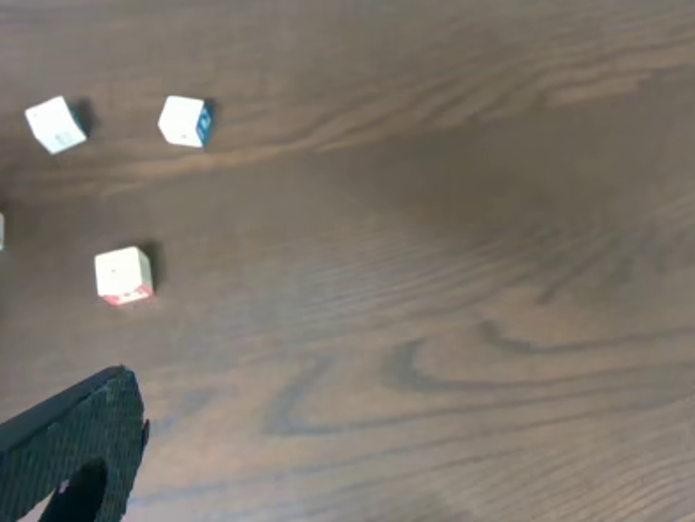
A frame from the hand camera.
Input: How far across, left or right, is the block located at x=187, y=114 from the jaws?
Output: Should be 19.1 centimetres to the left.
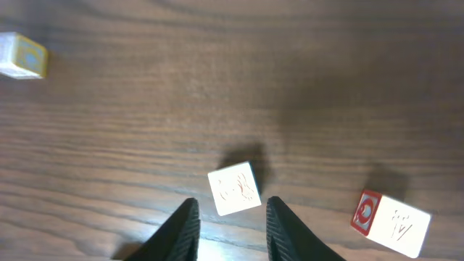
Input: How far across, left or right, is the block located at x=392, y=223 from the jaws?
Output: Should be 10.4 centimetres to the right.
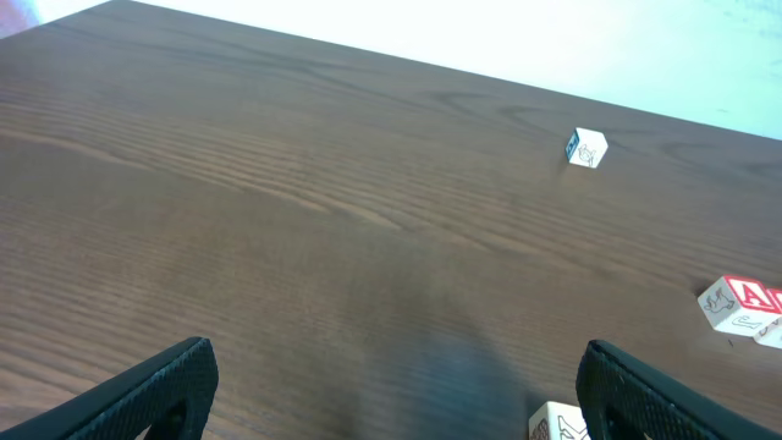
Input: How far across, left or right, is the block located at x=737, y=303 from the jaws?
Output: Should be 24.5 centimetres to the right.
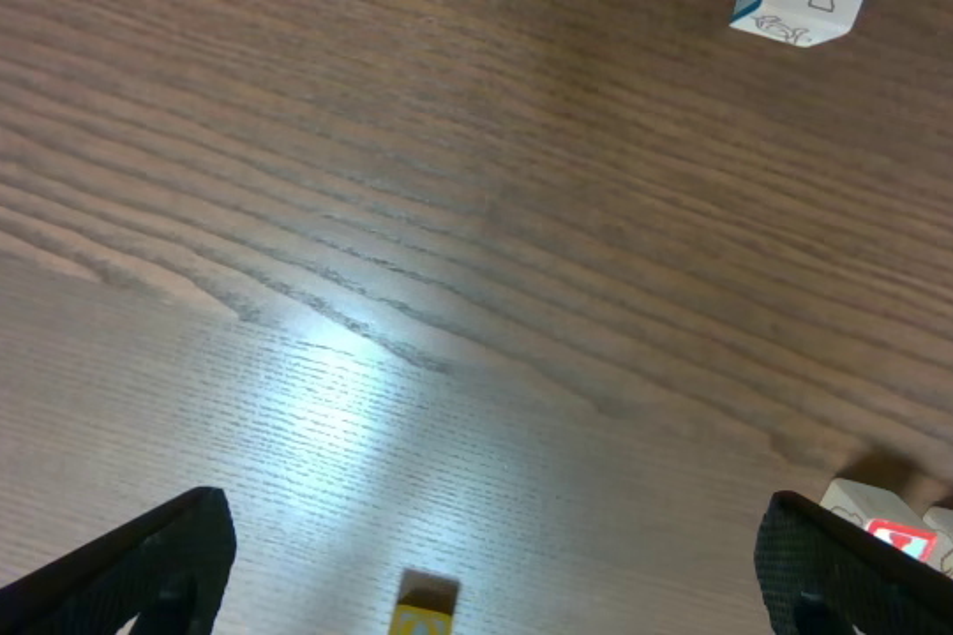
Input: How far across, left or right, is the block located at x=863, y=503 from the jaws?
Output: Should be 16.1 centimetres to the right.
